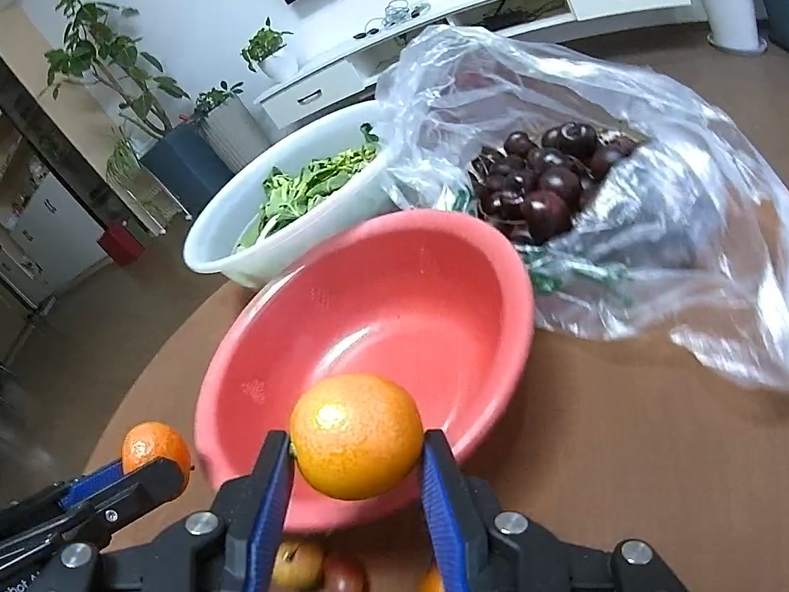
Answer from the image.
Measured from the camera, the farther of the red colander bowl seen at (421,300) and the orange seen at (354,427) is the red colander bowl.
Between the plastic bag seen at (691,243) and the white tub seen at (209,249), the one that lies farther from the camera is the white tub.
The orange seen at (354,427) measures 3.4 cm across.
